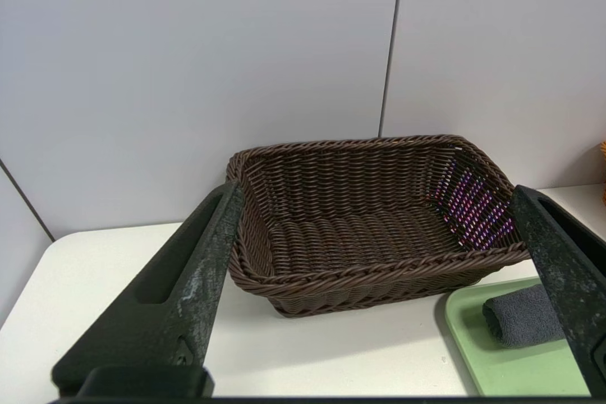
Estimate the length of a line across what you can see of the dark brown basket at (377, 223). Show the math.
Real size ≈ 18.7 cm
Opposite edges: (363, 140), (384, 303)
Size in pixels = sqrt((384 - 363)^2 + (303 - 140)^2) = 164 px
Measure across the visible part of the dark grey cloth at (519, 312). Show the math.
Real size ≈ 4.9 cm
Opposite edges: (513, 292), (530, 345)
Size in pixels = sqrt((530 - 513)^2 + (345 - 292)^2) = 56 px
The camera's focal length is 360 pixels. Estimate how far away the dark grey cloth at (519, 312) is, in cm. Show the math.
Depth = focal length * real size / size in pixels = 360 * 4.9 / 56 = 31.5 cm
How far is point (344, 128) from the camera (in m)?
0.426
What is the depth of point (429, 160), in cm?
46.5
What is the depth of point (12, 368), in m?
0.315
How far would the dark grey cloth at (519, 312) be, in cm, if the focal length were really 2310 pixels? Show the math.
Depth = focal length * real size / size in pixels = 2310 * 4.9 / 56 = 202.1 cm
